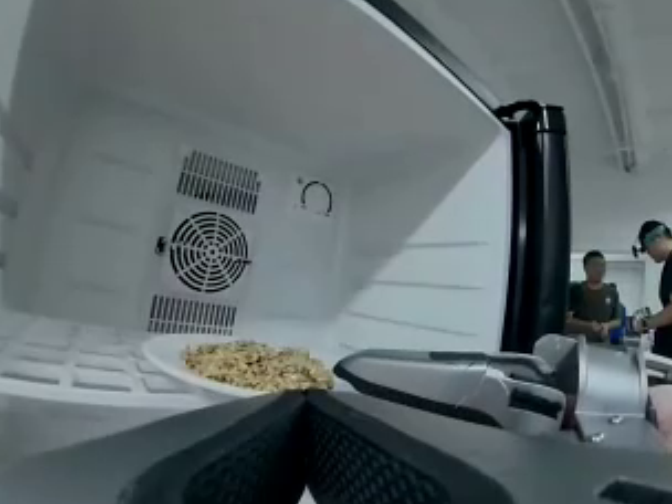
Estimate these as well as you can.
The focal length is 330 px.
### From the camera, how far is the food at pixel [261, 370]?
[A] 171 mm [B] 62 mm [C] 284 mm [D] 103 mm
[A] 171 mm

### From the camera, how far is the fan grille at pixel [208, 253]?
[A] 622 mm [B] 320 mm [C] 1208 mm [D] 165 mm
[B] 320 mm

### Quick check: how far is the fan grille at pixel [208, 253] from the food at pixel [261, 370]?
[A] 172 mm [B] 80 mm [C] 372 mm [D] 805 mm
[A] 172 mm

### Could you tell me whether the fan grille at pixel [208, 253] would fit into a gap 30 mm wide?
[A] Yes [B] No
[B] No

